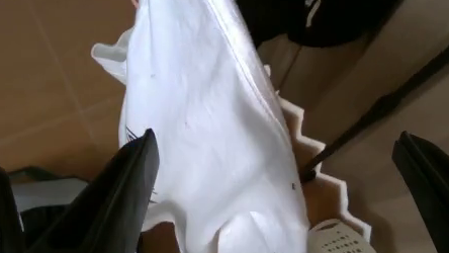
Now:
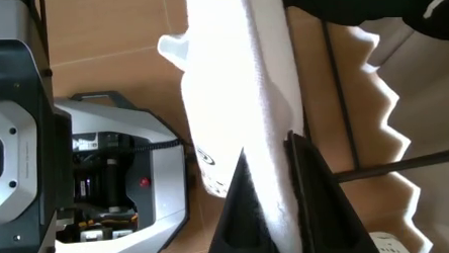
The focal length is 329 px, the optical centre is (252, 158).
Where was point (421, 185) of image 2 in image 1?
[345, 178]
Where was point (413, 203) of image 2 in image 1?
[344, 196]
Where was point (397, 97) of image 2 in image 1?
[302, 110]
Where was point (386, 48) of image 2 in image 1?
[280, 71]
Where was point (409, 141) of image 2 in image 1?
[323, 144]
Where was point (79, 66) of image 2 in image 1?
out of view
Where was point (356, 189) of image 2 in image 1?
hidden
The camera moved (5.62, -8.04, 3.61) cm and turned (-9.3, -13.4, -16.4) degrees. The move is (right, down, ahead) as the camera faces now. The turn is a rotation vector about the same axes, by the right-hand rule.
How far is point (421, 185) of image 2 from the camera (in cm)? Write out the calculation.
Same point in image 1: (345, 178)
Lens distortion: small
Without the rotation = (345, 178) rotated by (9.3, 13.4, 16.4) degrees = (431, 164)
Shift in y = 164 - 185 = -21 px
Pixels from centre = 164 - 158 = 6 px
Depth = (focal length · move down - pixels from centre · move ahead) / shift = (329 · (-8.04) - 6 · 3.61) / (-21) = (-2645.16 - 21.66) / (-21) = -2666.82 / (-21) = 127.0 cm
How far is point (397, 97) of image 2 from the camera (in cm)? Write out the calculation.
Same point in image 1: (302, 110)
Lens distortion: small
Without the rotation = (302, 110) rotated by (9.3, 13.4, 16.4) degrees = (409, 78)
Shift in y = 78 - 97 = -19 px
Pixels from centre = 78 - 158 = -80 px
Depth = (focal length · move down - pixels from centre · move ahead) / shift = (329 · (-8.04) - (-80) · 3.61) / (-19) = (-2645.16 - (-288.8)) / (-19) = -2356.36 / (-19) = 124.0 cm
